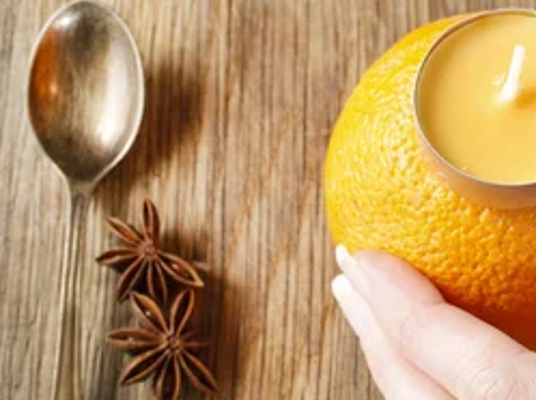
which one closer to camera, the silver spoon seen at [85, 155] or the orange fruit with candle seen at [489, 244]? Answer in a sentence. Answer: Measured from the camera, the closer of the silver spoon seen at [85, 155] and the orange fruit with candle seen at [489, 244] is the orange fruit with candle.
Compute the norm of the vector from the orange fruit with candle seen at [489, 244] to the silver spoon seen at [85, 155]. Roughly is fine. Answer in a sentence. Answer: Going straight from the orange fruit with candle seen at [489, 244] to the silver spoon seen at [85, 155] covers 0.11 meters.
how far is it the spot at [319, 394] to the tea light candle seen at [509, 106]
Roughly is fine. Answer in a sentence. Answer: A string stretched from the spot at [319, 394] to the tea light candle seen at [509, 106] would measure 0.09 meters.
